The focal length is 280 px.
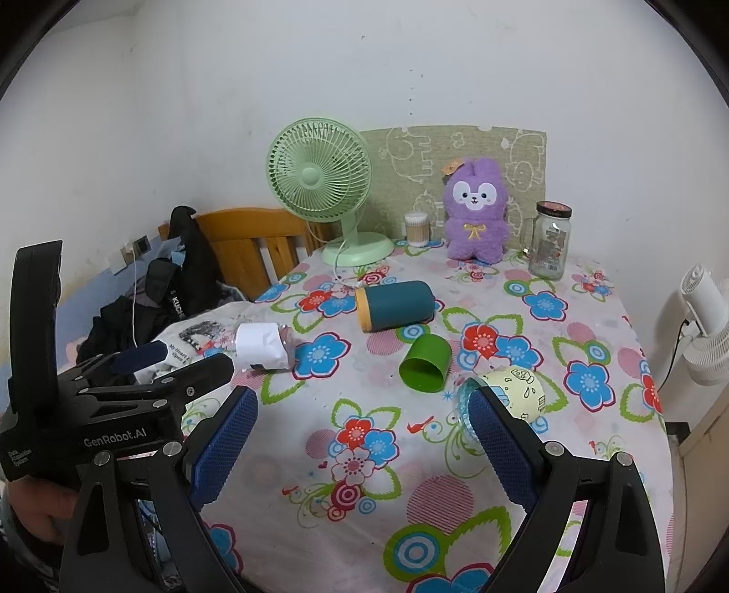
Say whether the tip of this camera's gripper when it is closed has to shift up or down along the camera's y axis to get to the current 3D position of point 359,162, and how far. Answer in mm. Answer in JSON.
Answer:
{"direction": "up", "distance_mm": 304}

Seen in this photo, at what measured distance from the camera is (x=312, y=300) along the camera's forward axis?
0.515 meters

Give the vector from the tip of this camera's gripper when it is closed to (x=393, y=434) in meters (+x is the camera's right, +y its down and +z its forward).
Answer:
(0.031, 0.090, 0.141)

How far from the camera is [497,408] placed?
0.312 ft

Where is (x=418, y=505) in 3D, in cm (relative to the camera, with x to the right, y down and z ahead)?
(4.9, 17.0, 20.1)

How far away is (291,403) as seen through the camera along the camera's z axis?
323 mm

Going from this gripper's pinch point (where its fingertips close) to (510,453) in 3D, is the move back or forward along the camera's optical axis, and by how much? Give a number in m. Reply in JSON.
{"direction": "back", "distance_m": 0.053}

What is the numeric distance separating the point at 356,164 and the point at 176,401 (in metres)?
0.473

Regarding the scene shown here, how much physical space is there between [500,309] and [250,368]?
1.287ft

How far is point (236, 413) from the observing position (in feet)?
0.302

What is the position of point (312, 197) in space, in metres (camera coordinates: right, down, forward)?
(-0.095, -0.217, 0.500)

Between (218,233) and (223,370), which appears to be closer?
(223,370)

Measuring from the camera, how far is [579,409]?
0.235 metres

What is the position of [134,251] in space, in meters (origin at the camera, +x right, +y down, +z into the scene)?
(-1.070, -0.284, 0.973)

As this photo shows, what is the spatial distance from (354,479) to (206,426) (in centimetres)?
19.9

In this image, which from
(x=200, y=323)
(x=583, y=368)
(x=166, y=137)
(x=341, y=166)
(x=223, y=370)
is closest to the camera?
(x=223, y=370)

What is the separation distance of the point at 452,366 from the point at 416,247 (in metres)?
0.388

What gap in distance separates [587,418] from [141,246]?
163.9 cm

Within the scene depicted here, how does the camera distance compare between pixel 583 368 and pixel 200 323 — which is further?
pixel 200 323

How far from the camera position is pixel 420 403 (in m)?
0.295

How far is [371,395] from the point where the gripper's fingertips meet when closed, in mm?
197

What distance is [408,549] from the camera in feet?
0.548

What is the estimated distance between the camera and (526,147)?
0.450m

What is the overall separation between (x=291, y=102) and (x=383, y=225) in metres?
0.436

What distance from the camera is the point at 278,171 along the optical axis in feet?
1.618

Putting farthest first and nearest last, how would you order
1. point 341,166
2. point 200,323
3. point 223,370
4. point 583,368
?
point 200,323 → point 341,166 → point 583,368 → point 223,370

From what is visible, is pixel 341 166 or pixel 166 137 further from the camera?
pixel 166 137
